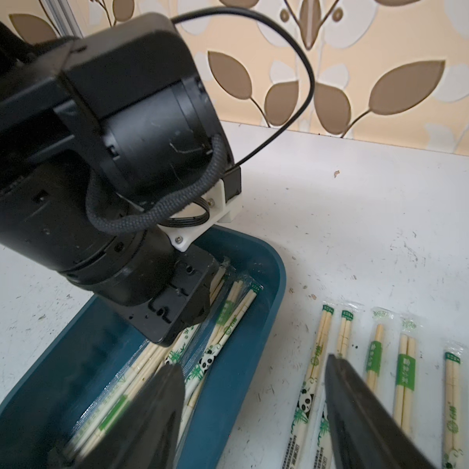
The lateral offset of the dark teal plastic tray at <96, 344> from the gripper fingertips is 15 cm left.
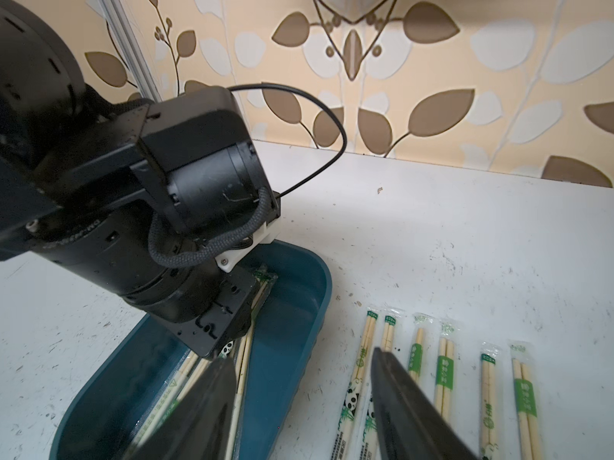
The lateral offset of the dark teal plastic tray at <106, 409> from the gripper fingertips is 18 cm left.
